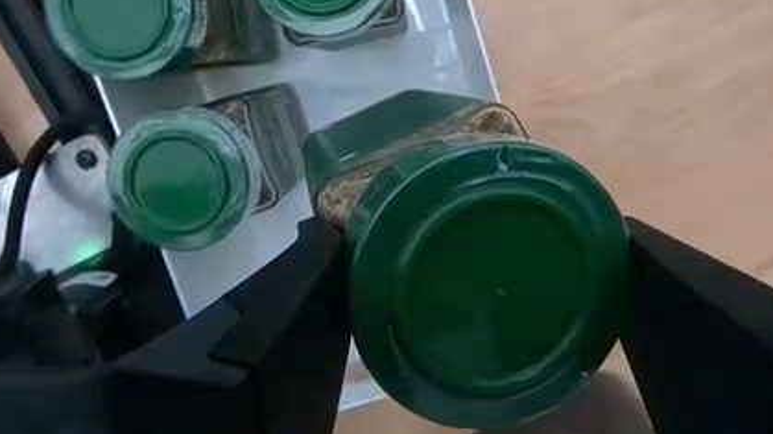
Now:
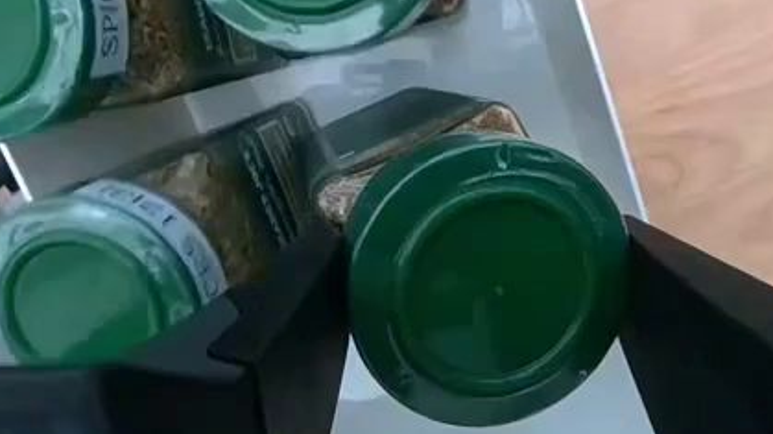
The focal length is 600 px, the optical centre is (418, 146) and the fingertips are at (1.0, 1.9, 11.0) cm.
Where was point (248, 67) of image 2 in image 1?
[256, 56]
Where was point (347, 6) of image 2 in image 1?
[339, 12]
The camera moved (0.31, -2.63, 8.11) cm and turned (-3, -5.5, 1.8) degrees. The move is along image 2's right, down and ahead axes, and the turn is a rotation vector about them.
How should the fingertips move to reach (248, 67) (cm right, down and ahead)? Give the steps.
Match in image 1: (256, 56)
Lens distortion: small
With the camera's turn undone = (256, 56) rotated by (3, 5.5, -1.8) degrees = (312, 30)
Disparity in x = 312 − 248 = 64 px
Pixels from centre = 312 − 418 = -106 px
Depth = (focal length × move right − pixels from centre × move ahead) / disparity = (600 × 0.31 − (-106) × 8.11) / 64 = (186 − (-859.66)) / 64 = 1045.66 / 64 = 16.3 cm
Right of the camera = (x − centre x) × depth / focal length = (248 − 418) × 16.3 / 600 = -4.6 cm
Down from the camera = (y − centre y) × depth / focal length = (67 − 146) × 16.3 / 600 = -2.1 cm
Offset = (right, down, depth) − fingertips = (-4.6, -2.1, 16.3) − (1.0, 1.9, 11.0) = (-5.6, -4.0, 5.3) cm
If I closed now, would that point be between the fingertips? no
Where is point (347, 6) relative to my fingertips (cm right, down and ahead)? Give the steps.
Match in image 1: (339, 12)
Lens distortion: small
With the camera's turn undone = (339, 12) rotated by (3, 5.5, -1.8) degrees = (392, -18)
Disparity in x = 392 − 347 = 45 px
Pixels from centre = 392 − 418 = -26 px
Depth = (focal length × move right − pixels from centre × move ahead) / disparity = (600 × 0.31 − (-26) × 8.11) / 45 = (186 − (-210.86)) / 45 = 396.86 / 45 = 8.8 cm
Right of the camera = (x − centre x) × depth / focal length = (347 − 418) × 8.8 / 600 = -1.0 cm
Down from the camera = (y − centre y) × depth / focal length = (6 − 146) × 8.8 / 600 = -2.1 cm
Offset = (right, down, depth) − fingertips = (-1.0, -2.1, 8.8) − (1.0, 1.9, 11.0) = (-2.0, -4.0, -2.2) cm
If I closed now, would that point be between the fingertips? no
